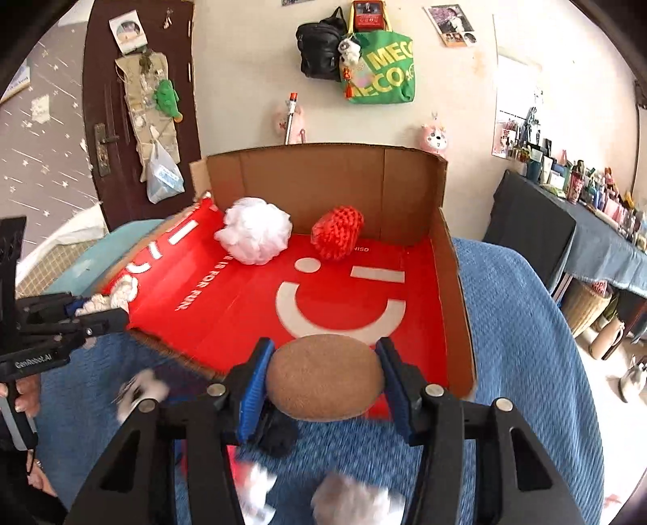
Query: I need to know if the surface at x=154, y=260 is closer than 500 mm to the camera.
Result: yes
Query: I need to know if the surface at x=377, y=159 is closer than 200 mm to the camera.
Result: no
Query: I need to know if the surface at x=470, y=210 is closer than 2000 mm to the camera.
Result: yes
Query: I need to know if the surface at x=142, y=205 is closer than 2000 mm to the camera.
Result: yes
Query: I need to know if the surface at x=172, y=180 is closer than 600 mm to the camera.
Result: no
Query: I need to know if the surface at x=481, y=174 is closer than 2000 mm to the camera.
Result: yes
